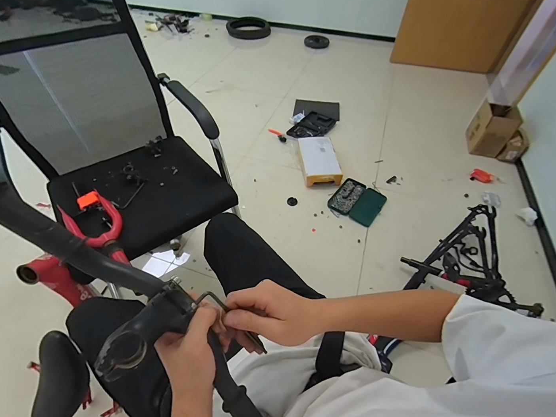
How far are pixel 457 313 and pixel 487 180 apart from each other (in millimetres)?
1585

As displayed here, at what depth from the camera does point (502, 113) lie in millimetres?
1532

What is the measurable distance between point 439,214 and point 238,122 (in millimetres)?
1416

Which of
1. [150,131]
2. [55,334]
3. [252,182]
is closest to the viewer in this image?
[55,334]

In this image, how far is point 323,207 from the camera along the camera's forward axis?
1.41 meters

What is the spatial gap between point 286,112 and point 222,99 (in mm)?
516

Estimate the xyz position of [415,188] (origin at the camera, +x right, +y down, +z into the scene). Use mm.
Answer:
(775, -110, 1532)

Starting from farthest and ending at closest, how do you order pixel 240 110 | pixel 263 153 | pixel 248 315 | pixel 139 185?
pixel 240 110 > pixel 263 153 > pixel 139 185 > pixel 248 315

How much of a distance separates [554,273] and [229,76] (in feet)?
8.53

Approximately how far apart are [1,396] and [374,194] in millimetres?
1683

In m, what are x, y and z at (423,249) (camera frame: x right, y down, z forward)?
(0.730, 0.207, 1.352)

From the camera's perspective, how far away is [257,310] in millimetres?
309

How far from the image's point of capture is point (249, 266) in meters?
0.62

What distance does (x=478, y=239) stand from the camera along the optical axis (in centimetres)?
125.1

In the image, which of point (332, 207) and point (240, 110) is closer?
point (332, 207)

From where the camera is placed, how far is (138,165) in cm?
93.1

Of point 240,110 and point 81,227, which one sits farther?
point 240,110

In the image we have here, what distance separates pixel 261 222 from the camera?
1356 mm

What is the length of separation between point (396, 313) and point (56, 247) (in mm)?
401

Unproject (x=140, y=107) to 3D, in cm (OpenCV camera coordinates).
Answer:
(-118.4, -86.3, 233.9)

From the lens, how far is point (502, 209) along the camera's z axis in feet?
4.65

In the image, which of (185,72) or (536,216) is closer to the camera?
(536,216)

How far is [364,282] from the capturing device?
3.733 ft
